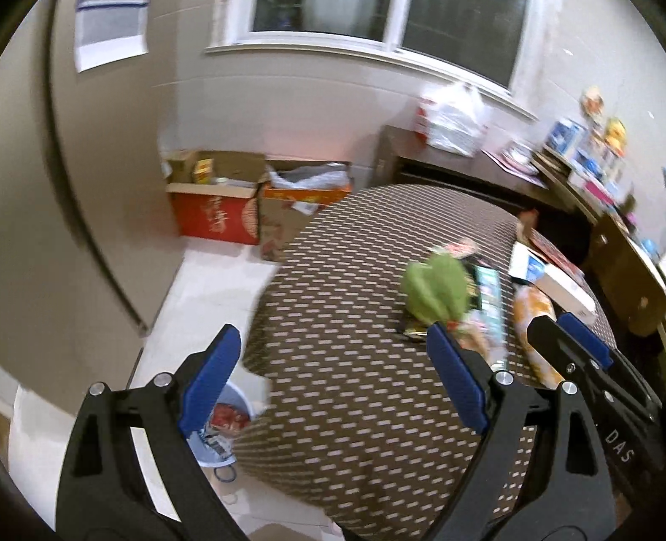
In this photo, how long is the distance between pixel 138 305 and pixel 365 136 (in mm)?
1172

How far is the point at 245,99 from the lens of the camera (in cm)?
93.5

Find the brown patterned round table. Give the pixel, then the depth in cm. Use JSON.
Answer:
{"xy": [352, 396], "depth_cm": 18.2}

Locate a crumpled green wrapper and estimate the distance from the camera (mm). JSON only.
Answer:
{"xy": [435, 286], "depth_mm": 213}

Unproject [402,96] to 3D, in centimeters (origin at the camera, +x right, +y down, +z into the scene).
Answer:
(29.7, -74.0, 90.3)

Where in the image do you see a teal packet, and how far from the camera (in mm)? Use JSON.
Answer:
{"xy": [489, 299], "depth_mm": 250}

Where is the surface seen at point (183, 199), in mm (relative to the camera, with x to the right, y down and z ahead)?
(-698, -321, 1038)

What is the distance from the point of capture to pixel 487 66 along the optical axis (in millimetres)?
797

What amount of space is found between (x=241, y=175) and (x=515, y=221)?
46.89 inches

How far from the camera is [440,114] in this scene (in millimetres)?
785

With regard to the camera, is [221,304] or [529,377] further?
[221,304]

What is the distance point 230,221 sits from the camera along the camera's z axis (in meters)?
1.157

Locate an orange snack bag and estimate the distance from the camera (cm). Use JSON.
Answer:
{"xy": [532, 303], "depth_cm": 21.5}

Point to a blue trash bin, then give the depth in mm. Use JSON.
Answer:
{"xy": [224, 425], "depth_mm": 647}

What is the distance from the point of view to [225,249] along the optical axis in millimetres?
1221

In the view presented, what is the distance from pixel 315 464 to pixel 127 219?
2.858 ft

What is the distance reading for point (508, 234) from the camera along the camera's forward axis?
0.383 meters

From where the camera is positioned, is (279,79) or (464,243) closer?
(464,243)

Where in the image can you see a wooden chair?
[636,273]

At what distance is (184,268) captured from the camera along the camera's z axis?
1.099m

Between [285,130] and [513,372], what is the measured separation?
1.191 m

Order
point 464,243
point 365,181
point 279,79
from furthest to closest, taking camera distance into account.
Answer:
point 365,181 → point 279,79 → point 464,243

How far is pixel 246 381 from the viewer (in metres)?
0.824
